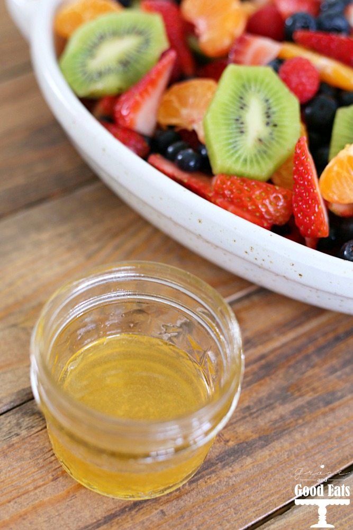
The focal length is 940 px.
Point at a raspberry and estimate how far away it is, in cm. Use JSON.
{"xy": [300, 78], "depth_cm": 39.6}
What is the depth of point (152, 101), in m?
0.406
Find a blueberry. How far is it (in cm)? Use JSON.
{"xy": [320, 112], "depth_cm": 39.2}
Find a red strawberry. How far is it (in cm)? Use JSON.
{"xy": [307, 195], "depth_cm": 35.4}
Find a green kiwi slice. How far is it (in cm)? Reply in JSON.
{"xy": [251, 123], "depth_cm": 38.9}
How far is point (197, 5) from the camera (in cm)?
43.0
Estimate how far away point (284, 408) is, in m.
0.349
